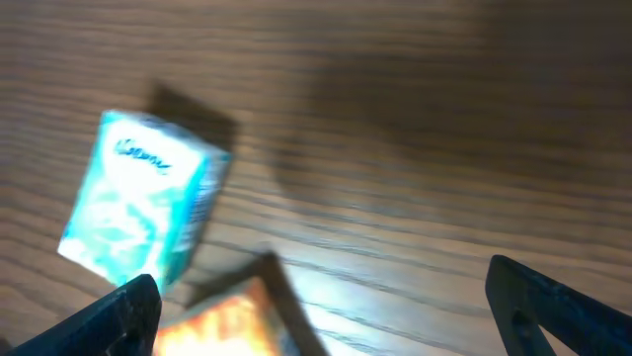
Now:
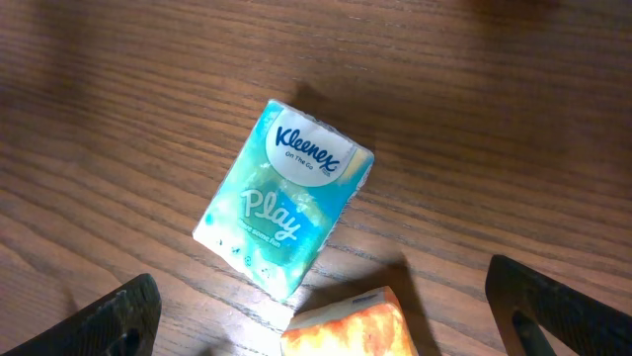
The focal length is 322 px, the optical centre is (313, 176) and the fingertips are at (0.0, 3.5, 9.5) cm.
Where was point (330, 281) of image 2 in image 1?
[211, 276]
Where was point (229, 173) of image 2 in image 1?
[80, 188]
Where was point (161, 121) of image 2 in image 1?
[40, 140]
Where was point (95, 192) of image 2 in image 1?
out of view
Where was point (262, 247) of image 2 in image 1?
[118, 255]
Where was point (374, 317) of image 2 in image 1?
[225, 310]
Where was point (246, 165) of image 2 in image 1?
[91, 179]
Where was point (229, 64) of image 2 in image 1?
[92, 75]
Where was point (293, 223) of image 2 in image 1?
[142, 229]
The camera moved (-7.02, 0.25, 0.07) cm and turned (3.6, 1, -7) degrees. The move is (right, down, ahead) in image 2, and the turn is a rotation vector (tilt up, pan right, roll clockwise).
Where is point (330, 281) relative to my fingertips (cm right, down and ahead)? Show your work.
Same point in image 1: (211, 276)
Lens distortion: small
With the camera's turn undone = (211, 276) rotated by (-3.6, -1, 7) degrees = (190, 285)
Shift in x = 190 − 330 = -140 px
Pixels from centre = 190 − 313 = -123 px
Depth = (focal length × move right − pixels from centre × move ahead) ÷ shift = (322 × (-7.02) − (-123) × 0.07) ÷ (-140) = (-2260.44 − (-8.61)) ÷ (-140) = -2251.83 ÷ (-140) = 16.1 cm
Right of the camera = (x − centre x) × depth ÷ focal length = (330 − 313) × 16.1 ÷ 322 = 0.9 cm
Down from the camera = (y − centre y) × depth ÷ focal length = (281 − 176) × 16.1 ÷ 322 = 5.3 cm
From the fingertips = (right, down, depth) − fingertips = (0.9, 5.3, 16.1) − (0.0, 3.5, 9.5) = (0.9, 1.8, 6.6) cm
Between the fingers? no
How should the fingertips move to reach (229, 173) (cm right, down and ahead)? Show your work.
Same point in image 1: (80, 188)
Lens distortion: small
With the camera's turn undone = (80, 188) rotated by (-3.6, -1, 7) degrees = (70, 179)
Shift in x = 70 − 229 = -159 px
Pixels from centre = 70 − 313 = -243 px
Depth = (focal length × move right − pixels from centre × move ahead) ÷ shift = (322 × (-7.02) − (-243) × 0.07) ÷ (-159) = (-2260.44 − (-17.01)) ÷ (-159) = -2243.43 ÷ (-159) = 14.1 cm
Right of the camera = (x − centre x) × depth ÷ focal length = (229 − 313) × 14.1 ÷ 322 = -3.7 cm
Down from the camera = (y − centre y) × depth ÷ focal length = (173 − 176) × 14.1 ÷ 322 = -0.1 cm
From the fingertips = (right, down, depth) − fingertips = (-3.7, -0.1, 14.1) − (0.0, 3.5, 9.5) = (-3.7, -3.6, 4.6) cm
Between the fingers? no
